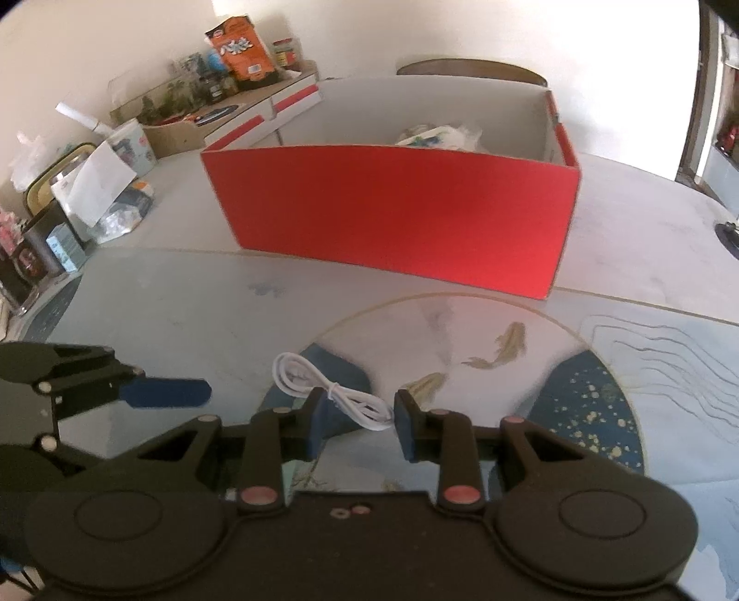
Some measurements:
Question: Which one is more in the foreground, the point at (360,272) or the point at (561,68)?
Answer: The point at (360,272)

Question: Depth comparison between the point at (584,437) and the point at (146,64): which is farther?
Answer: The point at (146,64)

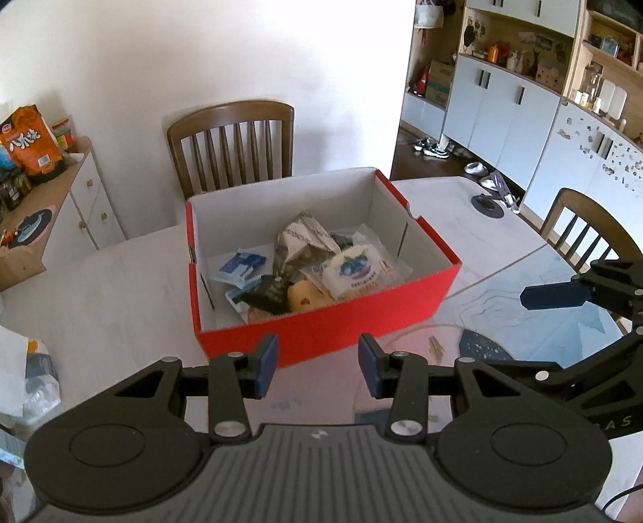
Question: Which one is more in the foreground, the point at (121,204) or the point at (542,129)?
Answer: The point at (121,204)

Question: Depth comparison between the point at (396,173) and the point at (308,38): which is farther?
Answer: The point at (396,173)

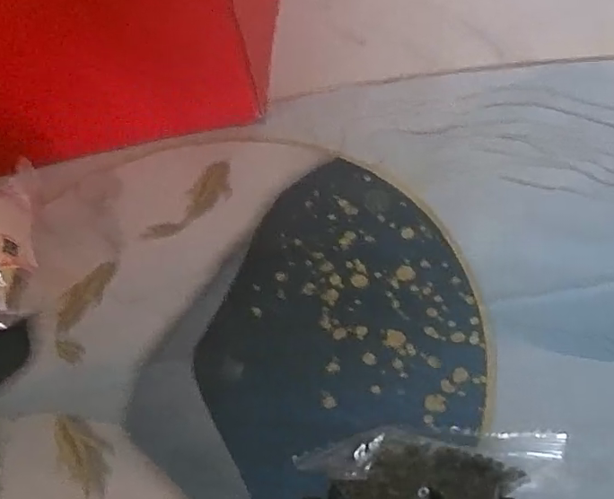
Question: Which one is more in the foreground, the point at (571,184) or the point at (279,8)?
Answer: The point at (571,184)

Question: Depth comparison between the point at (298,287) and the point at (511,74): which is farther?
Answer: The point at (511,74)

